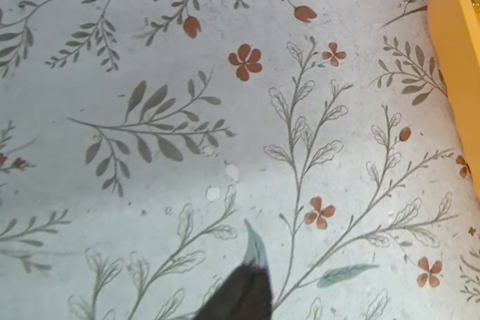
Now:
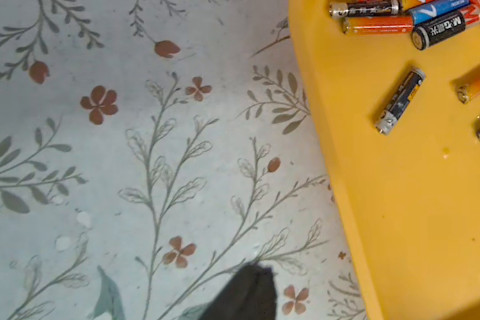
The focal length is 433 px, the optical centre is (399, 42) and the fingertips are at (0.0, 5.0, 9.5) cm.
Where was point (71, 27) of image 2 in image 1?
out of view
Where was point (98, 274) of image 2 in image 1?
[245, 228]
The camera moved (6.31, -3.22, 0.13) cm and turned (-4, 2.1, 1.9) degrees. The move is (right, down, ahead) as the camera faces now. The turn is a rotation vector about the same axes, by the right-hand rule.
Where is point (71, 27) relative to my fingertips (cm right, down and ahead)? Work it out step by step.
In image 1: out of view, so can't triangulate
Depth ≈ 21.9 cm
Right of the camera = (x - centre x) * depth / focal length = (71 - 399) * 21.9 / 433 = -16.6 cm
Down from the camera = (y - centre y) * depth / focal length = (27 - 42) * 21.9 / 433 = -0.8 cm
Offset = (right, down, depth) - fingertips = (-16.6, -0.8, 21.9) - (0.0, 5.0, 9.5) = (-16.6, -5.8, 12.4) cm
Between the fingers? no
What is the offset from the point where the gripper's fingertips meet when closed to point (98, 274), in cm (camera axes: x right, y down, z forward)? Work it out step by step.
In image 1: (245, 228)
Lens distortion: small
Without the rotation = (245, 228) rotated by (4, -2.1, -1.9) degrees = (237, 201)
Parallax in x = 237 - 98 = 139 px
Pixels from centre = 237 - 399 = -162 px
Depth = (focal length * move right - pixels from centre * move ahead) / parallax = (433 * 6.31 - (-162) * 0.13) / 139 = (2732.23 - (-21.06)) / 139 = 2753.29 / 139 = 19.8 cm
Right of the camera ≈ -13.7 cm
Down from the camera ≈ 10.0 cm
Offset = (right, down, depth) - fingertips = (-13.7, 10.0, 19.8) - (0.0, 5.0, 9.5) = (-13.7, 5.0, 10.3) cm
Between the fingers? no
